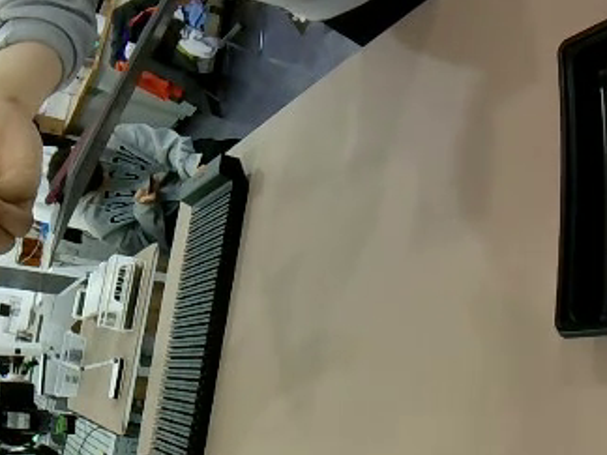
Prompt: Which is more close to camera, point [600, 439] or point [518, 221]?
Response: point [600, 439]

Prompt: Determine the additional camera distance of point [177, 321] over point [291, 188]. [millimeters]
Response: 223

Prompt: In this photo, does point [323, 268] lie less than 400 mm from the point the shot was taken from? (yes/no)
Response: No.

